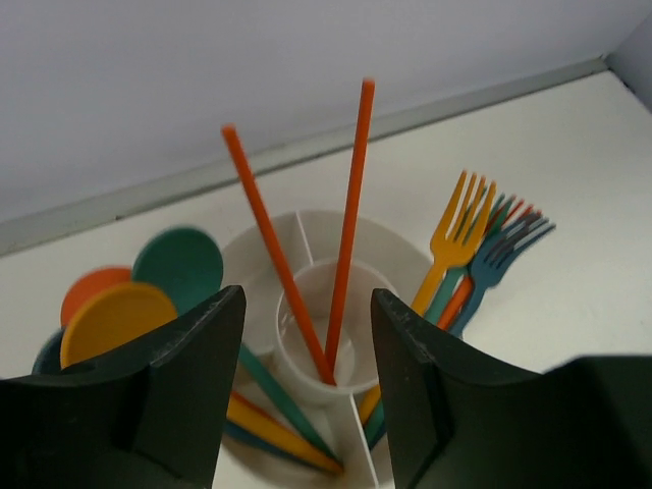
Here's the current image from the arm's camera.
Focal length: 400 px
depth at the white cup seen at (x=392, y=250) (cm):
24.2
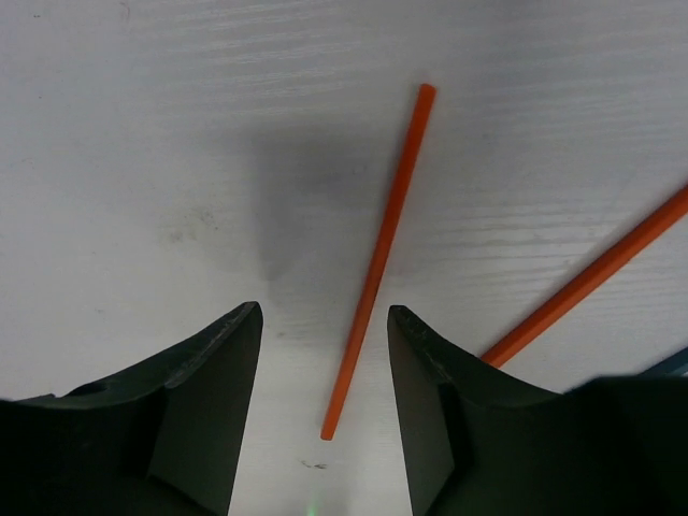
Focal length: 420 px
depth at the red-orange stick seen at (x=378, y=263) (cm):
14.6
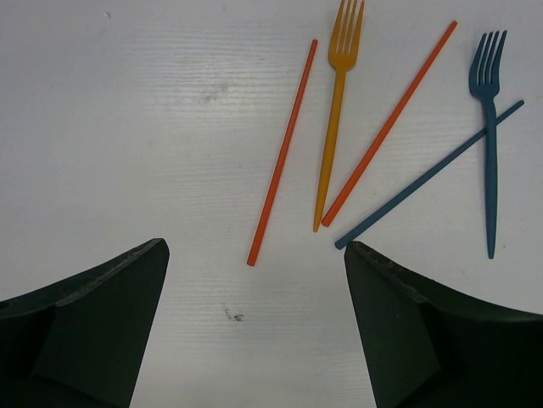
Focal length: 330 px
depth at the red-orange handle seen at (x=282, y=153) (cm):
26.8
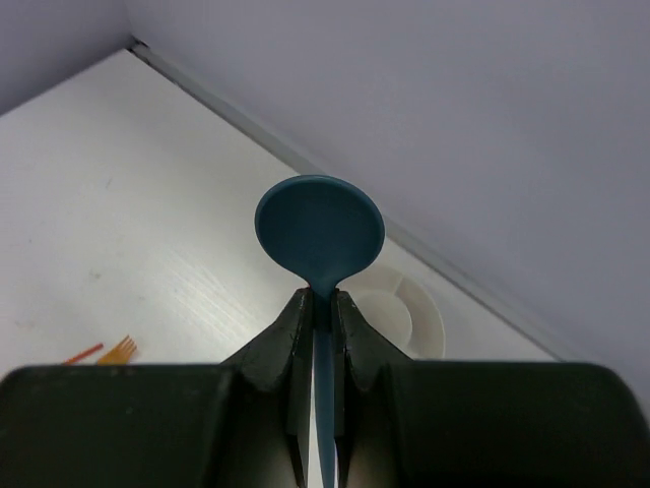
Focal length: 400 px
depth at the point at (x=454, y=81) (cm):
38.0
